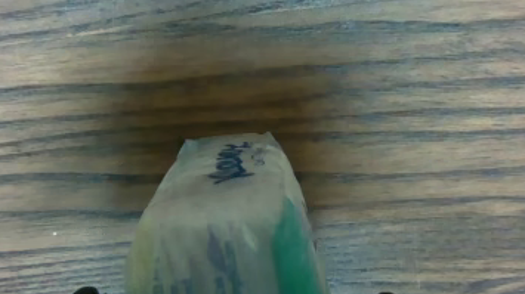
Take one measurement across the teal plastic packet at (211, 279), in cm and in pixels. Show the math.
Real size ≈ 3.0 cm
Endpoints: (126, 291), (320, 266)
Size in the image = √((320 − 126)² + (291 − 266)²) = 196 px
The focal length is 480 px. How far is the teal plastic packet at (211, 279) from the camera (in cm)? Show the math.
Depth = focal length × real size / size in the image = 480 × 3.0 / 196 = 7.3 cm
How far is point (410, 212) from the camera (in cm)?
12.0
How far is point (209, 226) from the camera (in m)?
0.070
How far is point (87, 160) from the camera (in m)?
0.118
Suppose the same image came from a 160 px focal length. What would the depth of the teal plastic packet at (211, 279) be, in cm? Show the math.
Depth = focal length × real size / size in the image = 160 × 3.0 / 196 = 2.4 cm
